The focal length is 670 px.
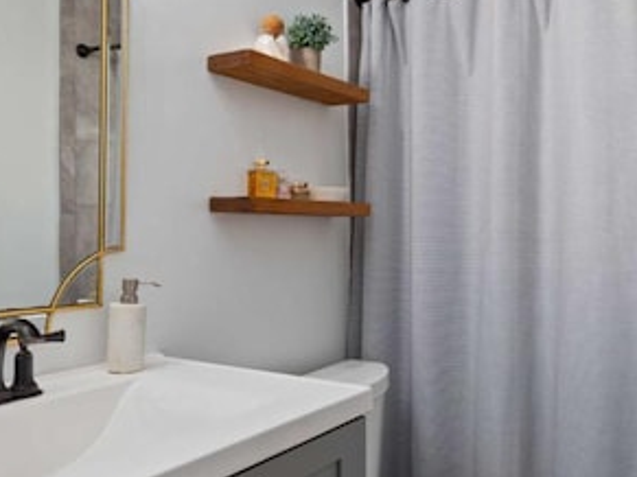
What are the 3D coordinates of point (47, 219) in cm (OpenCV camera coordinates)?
(-52, -4, 132)

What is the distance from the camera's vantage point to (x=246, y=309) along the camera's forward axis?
5.79 ft

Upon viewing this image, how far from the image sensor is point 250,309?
178cm

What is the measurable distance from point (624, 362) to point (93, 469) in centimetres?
146

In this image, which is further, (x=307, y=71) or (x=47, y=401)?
(x=307, y=71)

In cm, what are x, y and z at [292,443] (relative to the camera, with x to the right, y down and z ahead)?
(-4, 31, 103)

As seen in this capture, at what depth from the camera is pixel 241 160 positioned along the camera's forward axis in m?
1.76

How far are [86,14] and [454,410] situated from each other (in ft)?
4.85

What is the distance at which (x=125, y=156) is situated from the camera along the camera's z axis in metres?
1.45

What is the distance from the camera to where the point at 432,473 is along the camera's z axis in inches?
80.5

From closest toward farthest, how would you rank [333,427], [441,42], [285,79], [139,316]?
[333,427], [139,316], [285,79], [441,42]

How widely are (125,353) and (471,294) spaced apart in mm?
1062

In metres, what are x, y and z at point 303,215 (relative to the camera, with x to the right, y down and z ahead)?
(-0.04, -0.06, 1.87)

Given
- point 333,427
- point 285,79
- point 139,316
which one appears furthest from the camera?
point 285,79

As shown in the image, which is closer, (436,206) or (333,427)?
(333,427)

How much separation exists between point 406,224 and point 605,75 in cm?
72

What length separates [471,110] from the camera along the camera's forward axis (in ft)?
6.56

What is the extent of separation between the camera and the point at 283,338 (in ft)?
6.22

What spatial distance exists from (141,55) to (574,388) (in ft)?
4.61

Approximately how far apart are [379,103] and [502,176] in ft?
1.58

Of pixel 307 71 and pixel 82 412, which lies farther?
pixel 307 71

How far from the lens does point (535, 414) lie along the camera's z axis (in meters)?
1.94

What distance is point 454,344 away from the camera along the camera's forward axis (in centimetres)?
202
